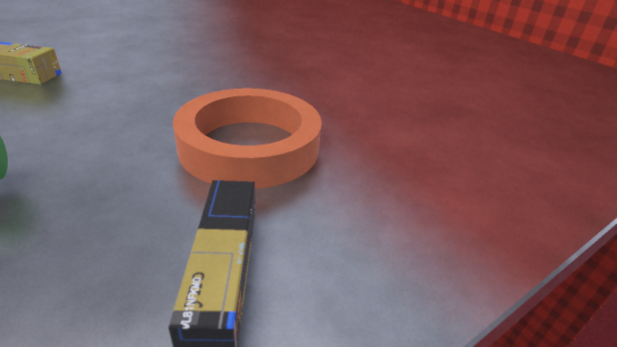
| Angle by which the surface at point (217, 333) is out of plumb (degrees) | 0 |
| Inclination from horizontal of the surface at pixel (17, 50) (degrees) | 1 |
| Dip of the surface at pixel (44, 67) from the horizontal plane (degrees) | 90 |
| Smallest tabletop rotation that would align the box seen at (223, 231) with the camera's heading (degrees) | 4 |
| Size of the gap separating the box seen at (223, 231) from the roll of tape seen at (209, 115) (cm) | 2.3 |
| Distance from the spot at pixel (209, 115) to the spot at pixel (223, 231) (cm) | 14.0 |
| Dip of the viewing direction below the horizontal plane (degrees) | 35 |
